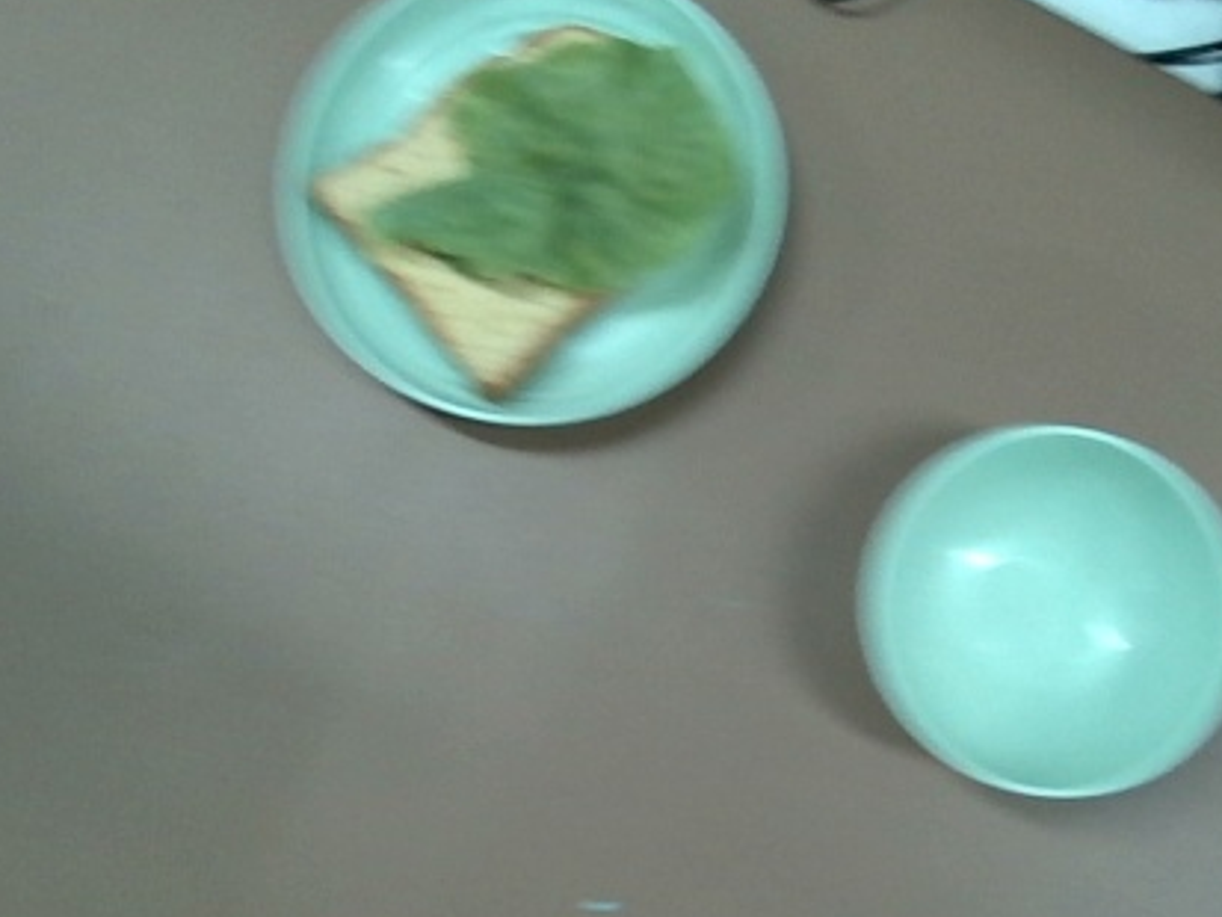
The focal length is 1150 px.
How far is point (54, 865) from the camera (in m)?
0.467
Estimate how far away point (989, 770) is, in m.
0.420
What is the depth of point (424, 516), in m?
0.475
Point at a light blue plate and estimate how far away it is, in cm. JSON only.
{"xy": [460, 13], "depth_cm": 48.2}
